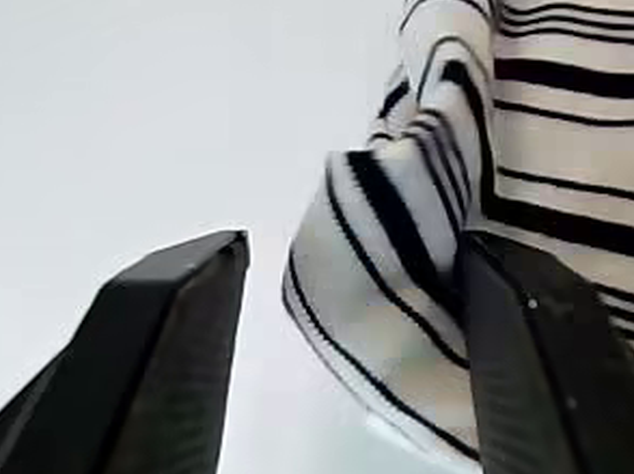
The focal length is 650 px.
How far does the surface at 218,401 lie from the point of view of this shot? Answer: 87 millimeters
Give me the direct distance from the surface at 218,401 to the surface at 604,35. Answer: 103 millimeters
If you measured straight from the surface at 171,203 to the surface at 167,274 with a ruler, what would you get? Answer: 85 millimeters
Need depth of the surface at 408,134 from the camera. Answer: 92 millimeters
Can you tell how far the surface at 604,35 is from the camera? Answer: 127 millimeters
So how far away from us is the surface at 557,74 in this picture? Answer: 127 millimeters
What distance separates the surface at 167,274 from the camera? Answer: 79 millimeters
